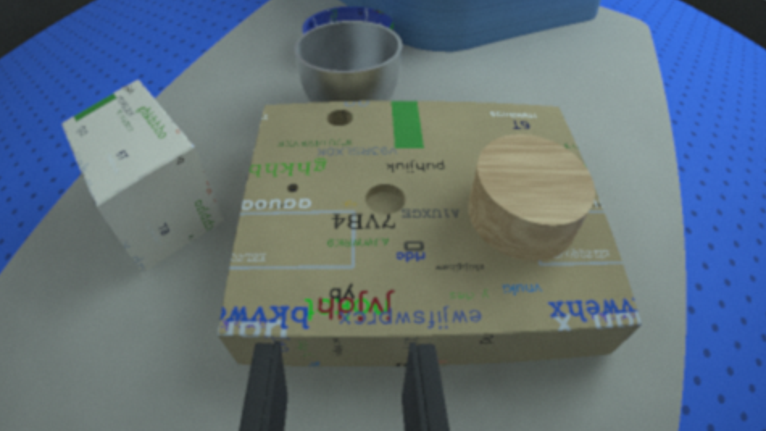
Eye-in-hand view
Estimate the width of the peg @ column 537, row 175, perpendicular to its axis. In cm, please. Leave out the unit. 4
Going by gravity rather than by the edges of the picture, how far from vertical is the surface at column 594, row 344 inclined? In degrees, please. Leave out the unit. 0
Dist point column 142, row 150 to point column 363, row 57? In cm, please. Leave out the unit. 14
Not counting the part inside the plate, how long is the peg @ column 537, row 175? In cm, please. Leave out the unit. 2
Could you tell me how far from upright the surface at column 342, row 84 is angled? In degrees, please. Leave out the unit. 2
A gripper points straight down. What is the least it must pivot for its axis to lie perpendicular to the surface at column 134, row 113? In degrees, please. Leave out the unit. 0
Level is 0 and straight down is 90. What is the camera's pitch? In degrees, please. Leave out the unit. 51
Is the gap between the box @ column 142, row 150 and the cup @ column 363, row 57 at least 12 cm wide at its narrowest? no
